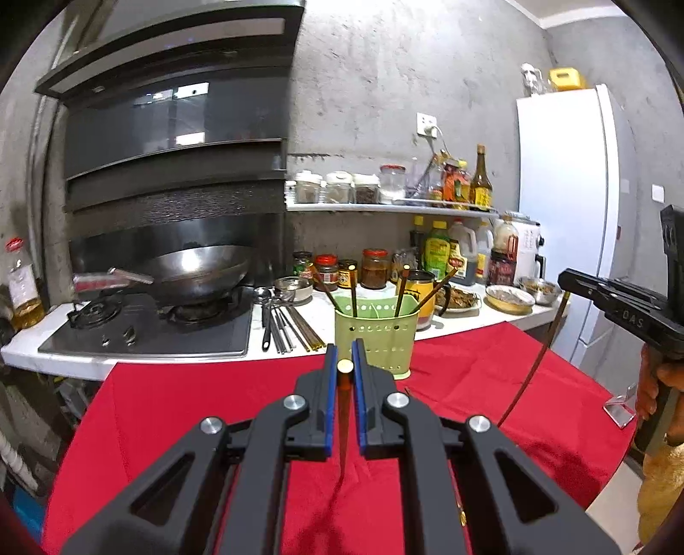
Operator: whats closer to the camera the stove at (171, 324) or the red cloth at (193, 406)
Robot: the red cloth
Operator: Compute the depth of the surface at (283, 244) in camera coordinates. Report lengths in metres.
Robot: 0.851 metres
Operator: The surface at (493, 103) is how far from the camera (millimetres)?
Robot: 838 millimetres
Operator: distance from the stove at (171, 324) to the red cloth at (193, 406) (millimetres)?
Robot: 321 millimetres
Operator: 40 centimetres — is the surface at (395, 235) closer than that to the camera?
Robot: no
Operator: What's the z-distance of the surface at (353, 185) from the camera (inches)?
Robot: 30.1 inches
